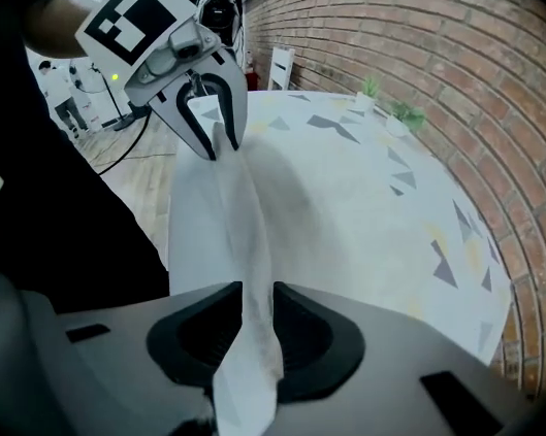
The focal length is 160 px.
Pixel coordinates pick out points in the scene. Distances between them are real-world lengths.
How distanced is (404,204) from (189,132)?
0.304 metres

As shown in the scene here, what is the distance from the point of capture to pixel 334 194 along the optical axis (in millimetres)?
193

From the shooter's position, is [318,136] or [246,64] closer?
[318,136]

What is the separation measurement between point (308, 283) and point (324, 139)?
0.809 ft

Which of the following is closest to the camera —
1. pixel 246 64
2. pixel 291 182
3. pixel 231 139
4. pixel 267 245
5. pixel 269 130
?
pixel 267 245

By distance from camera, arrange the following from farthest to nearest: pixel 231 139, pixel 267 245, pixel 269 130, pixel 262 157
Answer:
pixel 269 130 → pixel 262 157 → pixel 231 139 → pixel 267 245

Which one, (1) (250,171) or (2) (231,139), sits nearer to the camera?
(2) (231,139)

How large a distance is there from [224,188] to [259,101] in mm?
307

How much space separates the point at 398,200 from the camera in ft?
0.665

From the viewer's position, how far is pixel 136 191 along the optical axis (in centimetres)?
101.6

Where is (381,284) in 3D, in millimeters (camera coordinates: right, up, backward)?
(111, -69, -138)

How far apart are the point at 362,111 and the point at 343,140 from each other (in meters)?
0.246

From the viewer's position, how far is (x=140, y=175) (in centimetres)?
110.1

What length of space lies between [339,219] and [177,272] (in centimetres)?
17.8

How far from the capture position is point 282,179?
0.197 m

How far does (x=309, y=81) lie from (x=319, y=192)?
2.900ft

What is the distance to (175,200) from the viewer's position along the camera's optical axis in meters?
0.166

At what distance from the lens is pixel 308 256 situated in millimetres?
148

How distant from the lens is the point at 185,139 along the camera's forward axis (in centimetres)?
14.6

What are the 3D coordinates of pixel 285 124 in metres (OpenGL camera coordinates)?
(0.027, 0.184, -0.278)

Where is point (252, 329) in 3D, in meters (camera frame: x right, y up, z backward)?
(-0.016, -0.096, -0.119)

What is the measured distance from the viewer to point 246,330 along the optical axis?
11.5 centimetres

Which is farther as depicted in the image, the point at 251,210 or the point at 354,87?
the point at 354,87
